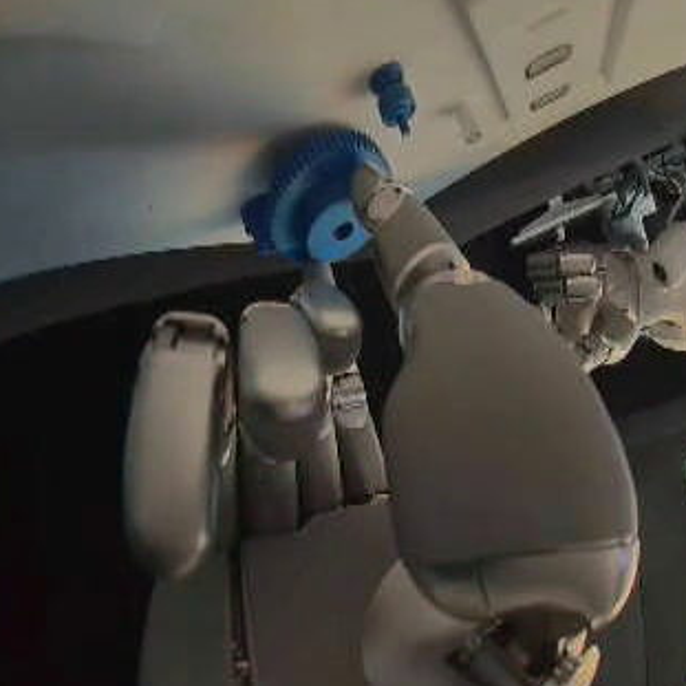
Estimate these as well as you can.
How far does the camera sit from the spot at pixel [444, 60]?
around 9.2 cm

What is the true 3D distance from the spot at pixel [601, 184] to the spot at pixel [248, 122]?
around 167.1 cm

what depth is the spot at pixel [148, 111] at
around 6.9 cm

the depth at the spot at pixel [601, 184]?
around 100.3 cm

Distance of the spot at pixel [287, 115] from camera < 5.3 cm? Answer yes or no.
no

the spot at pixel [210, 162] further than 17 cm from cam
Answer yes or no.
no

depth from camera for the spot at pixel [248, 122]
around 9.4 cm

